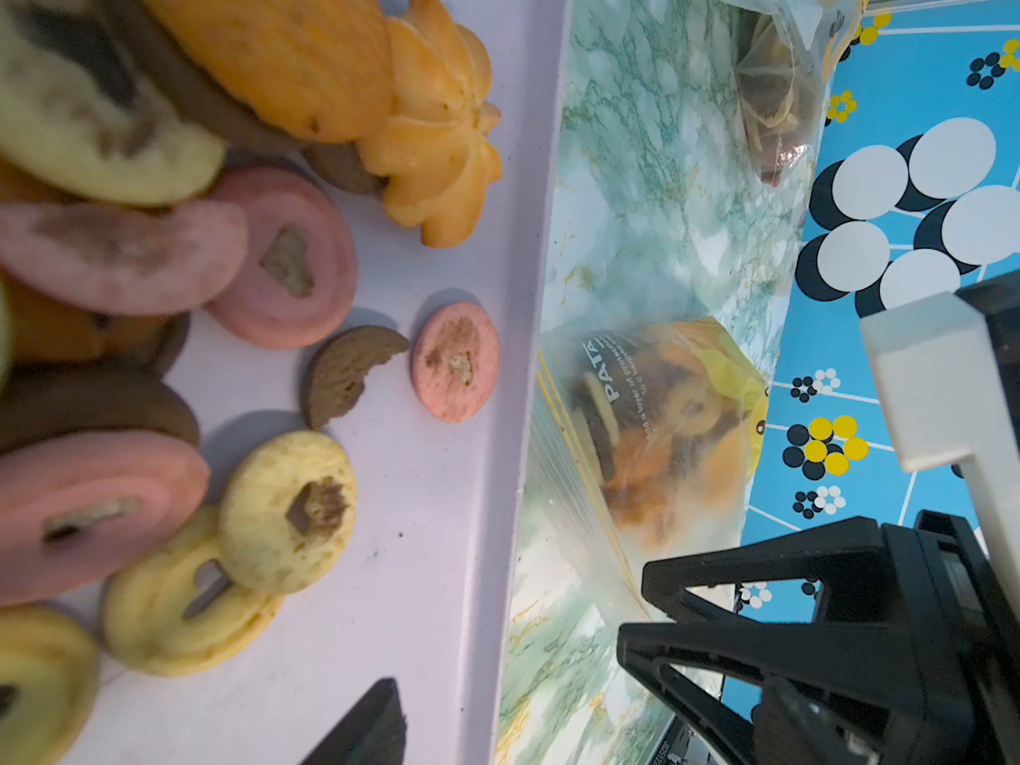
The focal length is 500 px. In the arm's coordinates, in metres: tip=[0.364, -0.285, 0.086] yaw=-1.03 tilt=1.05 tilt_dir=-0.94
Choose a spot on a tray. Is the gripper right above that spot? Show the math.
Tray: pixel (186, 748)
Where the gripper would land: (335, 582)
Gap right in the image ~ -0.037 m
Gap up in the image ~ -0.014 m
Image right, in the arm's axes = (cos(yaw), sin(yaw)) = (cos(-1.03), sin(-1.03)) = (0.515, -0.857)
Image up, in the arm's axes = (-sin(yaw), cos(yaw)) = (0.857, 0.515)
Move = gap right * image right + gap up * image up = -0.037 * (0.515, -0.857) + (-0.014) * (0.857, 0.515) = (-0.031, 0.024) m
Goal = tip + move = (0.364, -0.285) + (-0.031, 0.024) = (0.333, -0.261) m
Length of the move = sqrt((-0.031)**2 + 0.024**2) = 0.039 m
Lined up (within 0.02 m)? 0.039 >= 0.02, so no
